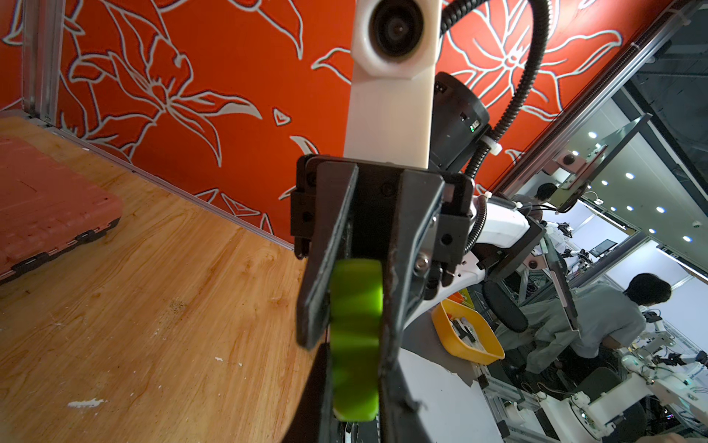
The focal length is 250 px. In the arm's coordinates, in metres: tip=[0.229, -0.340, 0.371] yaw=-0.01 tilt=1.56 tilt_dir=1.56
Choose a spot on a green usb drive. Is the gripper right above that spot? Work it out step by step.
Green usb drive: pixel (356, 330)
Where the gripper would land: (358, 354)
Offset right in the image ~ -0.009 m
Offset up in the image ~ -0.004 m
Image right, in the arm's axes = (cos(yaw), sin(yaw)) = (cos(-0.01), sin(-0.01)) = (1.000, -0.010)
Image up, in the arm's axes = (-sin(yaw), cos(yaw)) = (0.010, 1.000)
Move = offset right * image right + offset up * image up = -0.009 * (1.000, -0.010) + (-0.004) * (0.010, 1.000) = (-0.009, -0.004) m
New position = tip + move = (0.229, -0.340) + (-0.009, -0.004) = (0.220, -0.344) m
Length of the move = sqrt((-0.009)**2 + (-0.004)**2) = 0.010 m
Lined up (within 0.02 m)? 0.010 < 0.02, so yes
